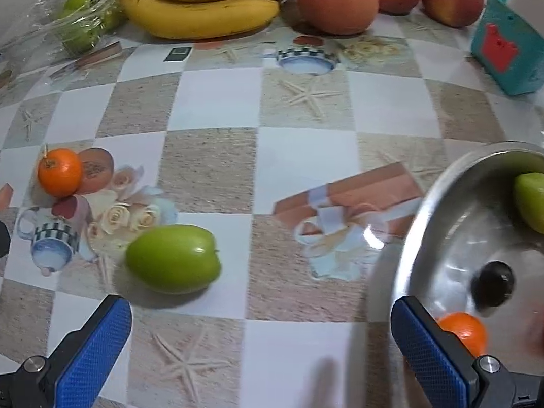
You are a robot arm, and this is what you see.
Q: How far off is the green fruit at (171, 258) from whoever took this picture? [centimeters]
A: Approx. 14.8 cm
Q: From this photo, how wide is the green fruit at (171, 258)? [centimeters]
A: Approx. 3.6 cm
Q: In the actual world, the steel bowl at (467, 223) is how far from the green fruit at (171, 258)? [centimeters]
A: Approx. 17.7 cm
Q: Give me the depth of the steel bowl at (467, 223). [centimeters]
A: Approx. 16.6 cm
